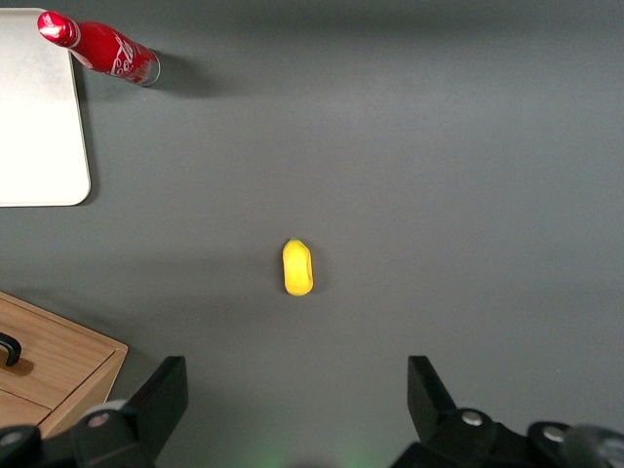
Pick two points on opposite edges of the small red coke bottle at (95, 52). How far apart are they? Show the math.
True span ≈ 5.0 cm
Endpoints: (88, 67), (108, 26)
Span in the image = √((108 - 88)² + (67 - 26)²) = 46 px
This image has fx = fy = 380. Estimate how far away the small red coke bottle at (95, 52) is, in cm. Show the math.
Depth = focal length · true span / span in the image = 380 · 5.0 / 46 = 41.3 cm
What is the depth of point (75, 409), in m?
0.488
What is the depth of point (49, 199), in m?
0.563
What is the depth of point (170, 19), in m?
0.516
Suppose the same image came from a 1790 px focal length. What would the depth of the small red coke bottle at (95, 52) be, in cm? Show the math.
Depth = focal length · true span / span in the image = 1790 · 5.0 / 46 = 194.6 cm
